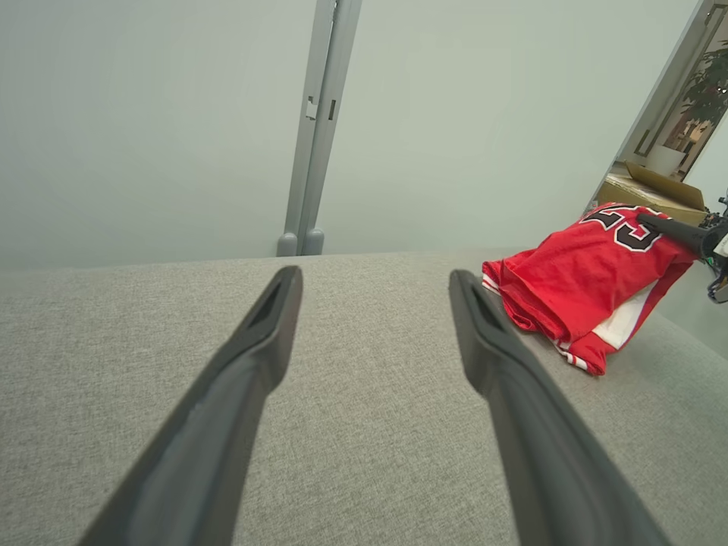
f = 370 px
Q1. In this image, which is closer: the surface at [463, 105] or the surface at [211, 272]?
A1. The surface at [211, 272] is closest.

Q2. Find a grey post and give the pixel.
A2. [320, 130]

